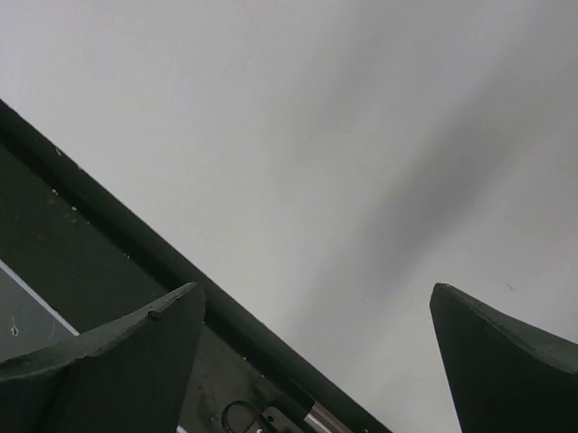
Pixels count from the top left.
### Moving forward 10in along where it's aimed, does the hand stay short of the black rail near (96,243)? True or false?
false

### Align with the black rail near (96,243): left or right?
left

